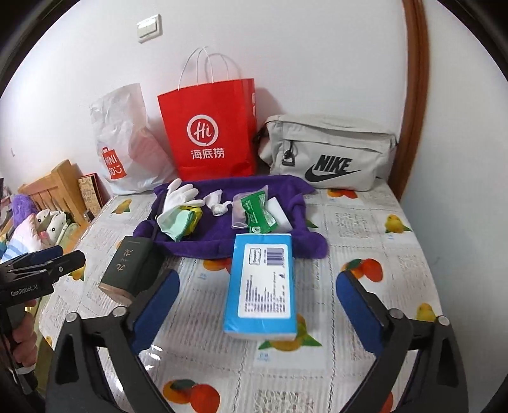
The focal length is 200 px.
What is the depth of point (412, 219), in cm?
51.0
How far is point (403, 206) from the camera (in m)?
0.57
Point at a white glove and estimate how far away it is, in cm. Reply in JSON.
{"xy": [182, 195], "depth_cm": 40.2}
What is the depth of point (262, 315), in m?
0.21
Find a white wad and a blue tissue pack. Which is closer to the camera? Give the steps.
White wad: at (217, 206), depth ≈ 42.3 cm
Blue tissue pack: at (264, 280), depth ≈ 25.0 cm
Depths: 25.0 < 42.3
Closer to the camera: blue tissue pack
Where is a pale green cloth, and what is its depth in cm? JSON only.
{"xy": [177, 224], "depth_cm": 36.3}
